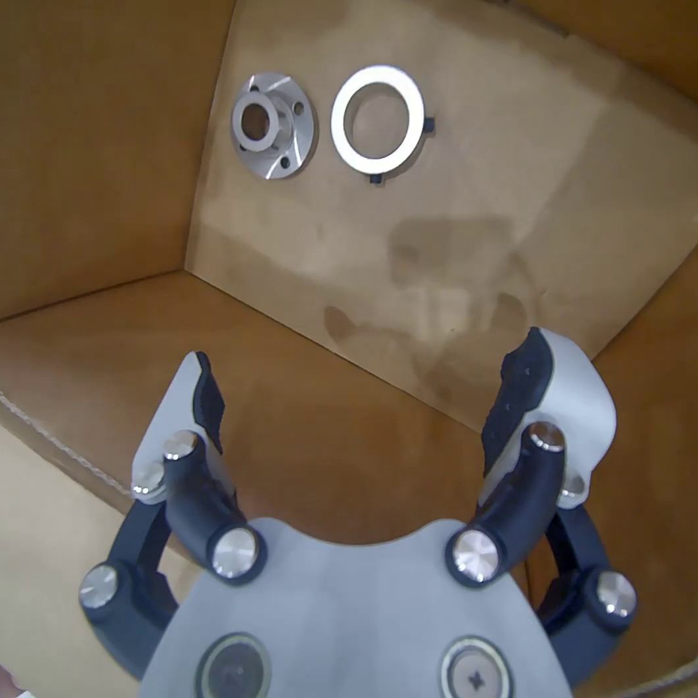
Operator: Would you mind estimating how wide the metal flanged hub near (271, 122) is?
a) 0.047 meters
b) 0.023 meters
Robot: a
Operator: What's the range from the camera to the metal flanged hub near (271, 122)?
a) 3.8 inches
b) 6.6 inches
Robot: b
